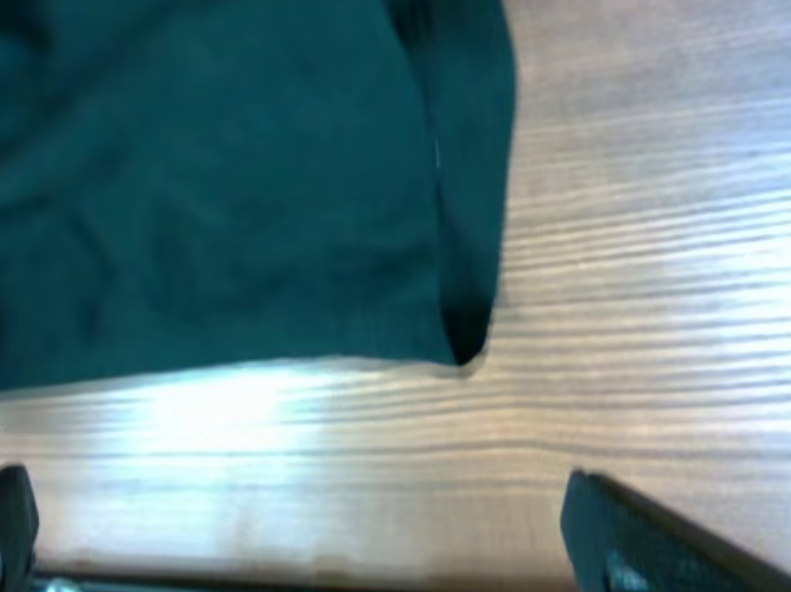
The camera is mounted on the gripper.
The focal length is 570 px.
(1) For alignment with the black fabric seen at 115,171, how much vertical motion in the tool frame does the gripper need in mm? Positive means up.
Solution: +12
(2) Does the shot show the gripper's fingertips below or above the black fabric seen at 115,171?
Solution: below
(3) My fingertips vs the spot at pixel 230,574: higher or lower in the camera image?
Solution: higher
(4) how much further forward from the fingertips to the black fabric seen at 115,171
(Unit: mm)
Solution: 177
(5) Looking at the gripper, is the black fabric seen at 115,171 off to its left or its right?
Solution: left
